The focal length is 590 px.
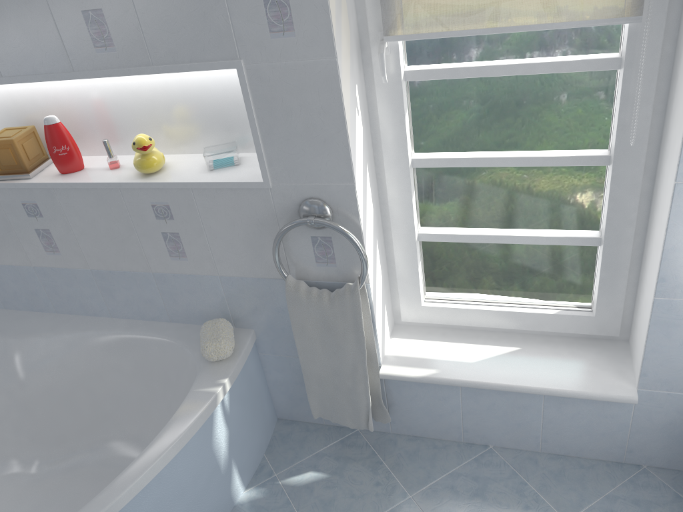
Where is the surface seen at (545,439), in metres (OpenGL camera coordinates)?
(0.66, -0.60, -1.93)

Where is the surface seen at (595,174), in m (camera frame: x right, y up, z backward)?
(0.68, 0.22, -1.60)

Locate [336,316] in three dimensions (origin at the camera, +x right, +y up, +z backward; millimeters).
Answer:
(-15, -181, -1771)

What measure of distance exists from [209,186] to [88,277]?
0.70 meters

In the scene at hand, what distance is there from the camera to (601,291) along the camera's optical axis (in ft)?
5.82

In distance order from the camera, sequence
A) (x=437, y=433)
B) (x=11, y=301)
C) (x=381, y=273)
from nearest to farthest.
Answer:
(x=381, y=273), (x=437, y=433), (x=11, y=301)

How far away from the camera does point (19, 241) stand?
2086 mm

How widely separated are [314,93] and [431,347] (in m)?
0.95

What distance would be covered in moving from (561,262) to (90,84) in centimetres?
156

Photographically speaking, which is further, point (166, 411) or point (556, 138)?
point (166, 411)

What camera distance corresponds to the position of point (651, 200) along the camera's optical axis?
160 centimetres

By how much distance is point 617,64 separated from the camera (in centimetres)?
142

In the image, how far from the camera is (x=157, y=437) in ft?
5.48

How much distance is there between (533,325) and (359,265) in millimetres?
627

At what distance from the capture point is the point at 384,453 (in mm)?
2054

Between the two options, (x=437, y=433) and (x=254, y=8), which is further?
(x=437, y=433)

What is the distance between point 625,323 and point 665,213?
529 mm

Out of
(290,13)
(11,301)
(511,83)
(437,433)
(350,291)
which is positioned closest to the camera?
(290,13)

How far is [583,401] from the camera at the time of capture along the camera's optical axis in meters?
1.79

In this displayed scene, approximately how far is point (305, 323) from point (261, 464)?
0.61 m

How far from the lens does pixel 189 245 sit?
1.87m

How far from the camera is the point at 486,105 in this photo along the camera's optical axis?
157 centimetres

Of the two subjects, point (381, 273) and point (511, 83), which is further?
point (381, 273)
